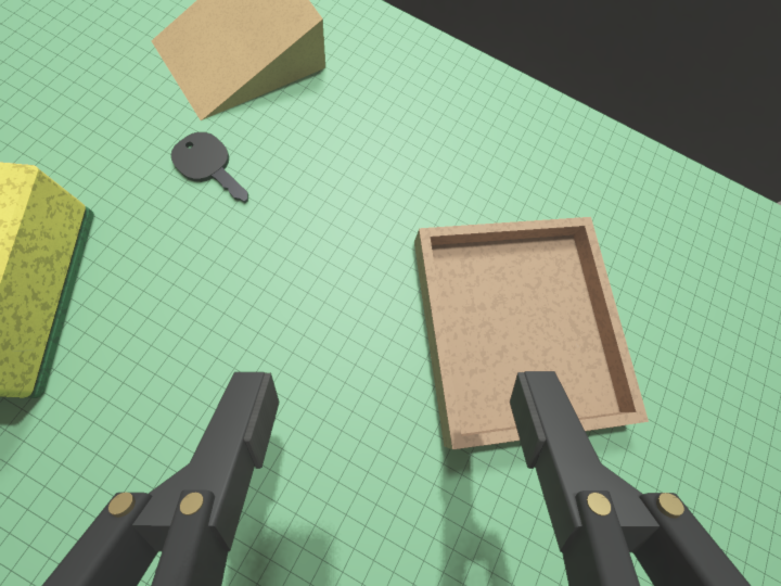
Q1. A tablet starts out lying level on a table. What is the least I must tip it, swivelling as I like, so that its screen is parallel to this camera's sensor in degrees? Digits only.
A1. 17

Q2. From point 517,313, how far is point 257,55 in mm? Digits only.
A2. 195

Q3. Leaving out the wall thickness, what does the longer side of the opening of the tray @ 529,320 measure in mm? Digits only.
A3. 94

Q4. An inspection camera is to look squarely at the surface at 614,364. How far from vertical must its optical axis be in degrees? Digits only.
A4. 90

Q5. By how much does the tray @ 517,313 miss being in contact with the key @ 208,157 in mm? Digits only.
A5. 89

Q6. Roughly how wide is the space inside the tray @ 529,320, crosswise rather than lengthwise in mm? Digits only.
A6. 83

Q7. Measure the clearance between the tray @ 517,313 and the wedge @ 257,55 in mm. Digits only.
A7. 121

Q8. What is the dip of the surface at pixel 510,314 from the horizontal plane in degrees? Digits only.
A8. 0

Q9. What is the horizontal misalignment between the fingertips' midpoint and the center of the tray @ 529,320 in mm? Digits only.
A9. 78

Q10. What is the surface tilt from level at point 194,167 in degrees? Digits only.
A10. 0

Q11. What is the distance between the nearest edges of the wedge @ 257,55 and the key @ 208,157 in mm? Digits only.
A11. 10

